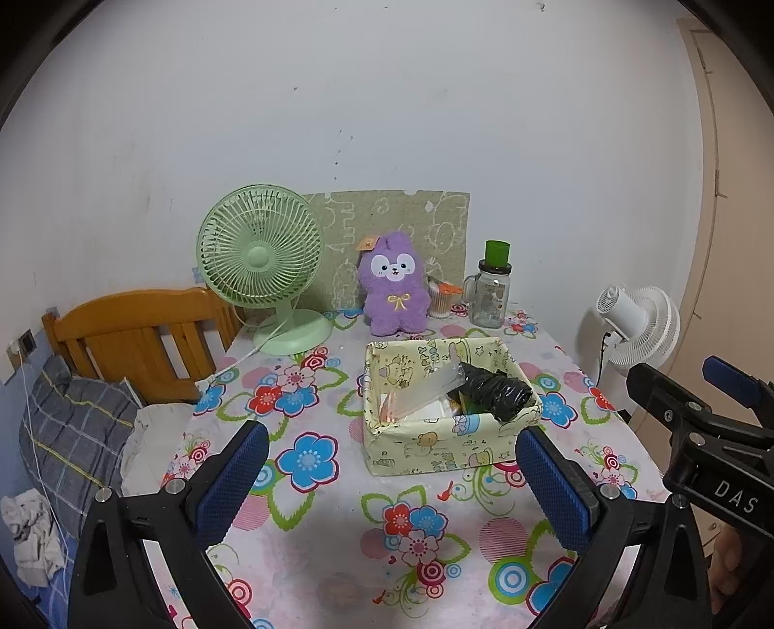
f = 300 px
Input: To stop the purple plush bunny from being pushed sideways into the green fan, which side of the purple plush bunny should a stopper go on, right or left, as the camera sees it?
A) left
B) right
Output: A
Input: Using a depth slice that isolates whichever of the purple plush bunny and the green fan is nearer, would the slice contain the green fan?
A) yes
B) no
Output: A
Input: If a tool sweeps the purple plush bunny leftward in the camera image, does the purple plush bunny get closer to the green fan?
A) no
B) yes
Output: B
